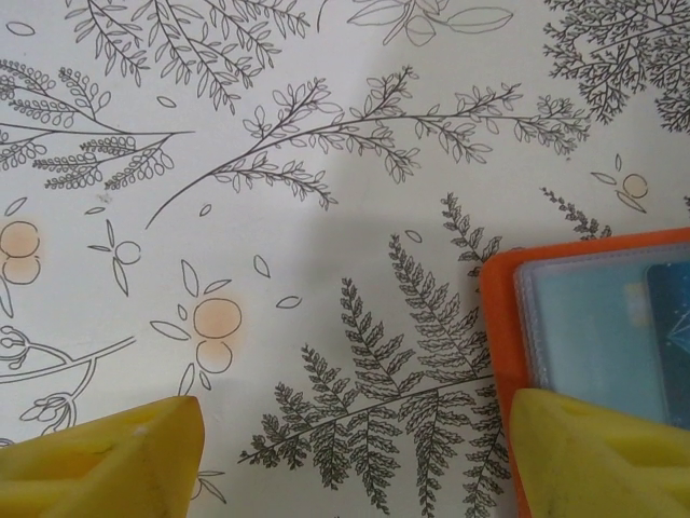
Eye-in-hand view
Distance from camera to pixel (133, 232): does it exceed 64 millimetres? Yes.
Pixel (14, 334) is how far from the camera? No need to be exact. Approximately 110 millimetres.
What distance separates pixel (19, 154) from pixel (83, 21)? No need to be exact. Approximately 43 millimetres.
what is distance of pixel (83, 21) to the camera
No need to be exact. Approximately 121 millimetres.
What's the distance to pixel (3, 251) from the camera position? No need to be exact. Approximately 112 millimetres.
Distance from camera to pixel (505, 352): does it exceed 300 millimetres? No.
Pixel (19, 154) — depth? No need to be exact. Approximately 116 millimetres.
